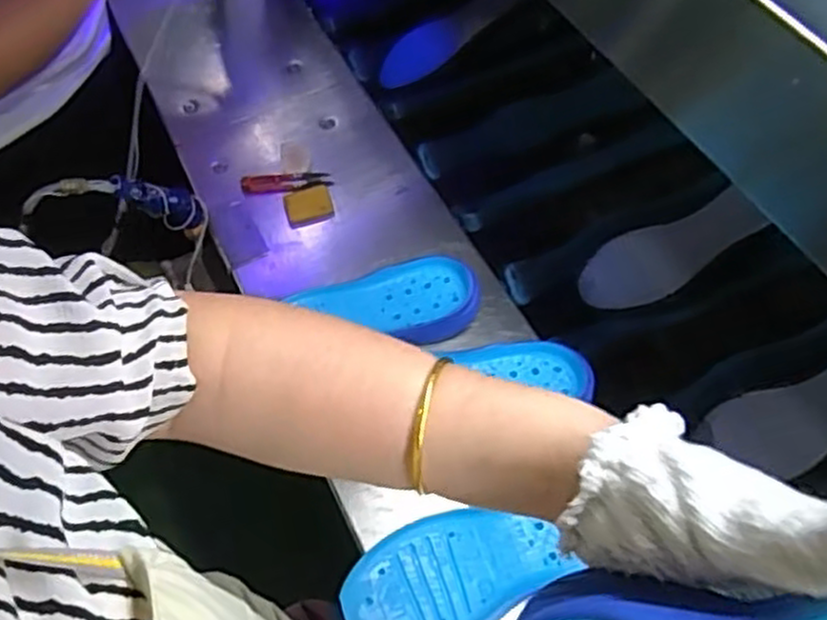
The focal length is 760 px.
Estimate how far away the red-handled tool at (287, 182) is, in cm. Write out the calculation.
Edges: (240, 186), (331, 179)
Actual size across the line of sight ≈ 10.2 cm
Size in pixels = sqrt((331 - 240)^2 + (186 - 179)^2) = 91 px
Distance = focal length * actual size / size in pixels = 760 * 10.2 / 91 = 85.2 cm
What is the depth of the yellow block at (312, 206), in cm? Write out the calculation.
Edges: (285, 212), (332, 198)
Actual size across the line of sight ≈ 5.4 cm
Size in pixels = sqrt((332 - 285)^2 + (212 - 198)^2) = 49 px
Distance = focal length * actual size / size in pixels = 760 * 5.4 / 49 = 83.8 cm
